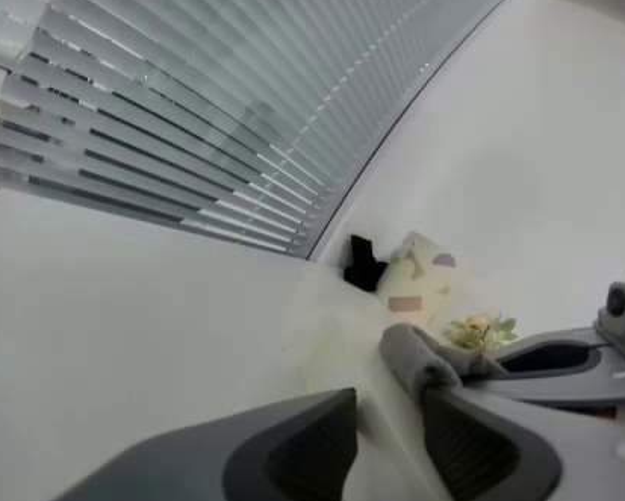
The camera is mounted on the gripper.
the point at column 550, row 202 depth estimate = 42.3 cm.
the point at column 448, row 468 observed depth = 6.1 cm.
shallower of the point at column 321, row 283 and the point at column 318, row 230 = The point at column 321, row 283.
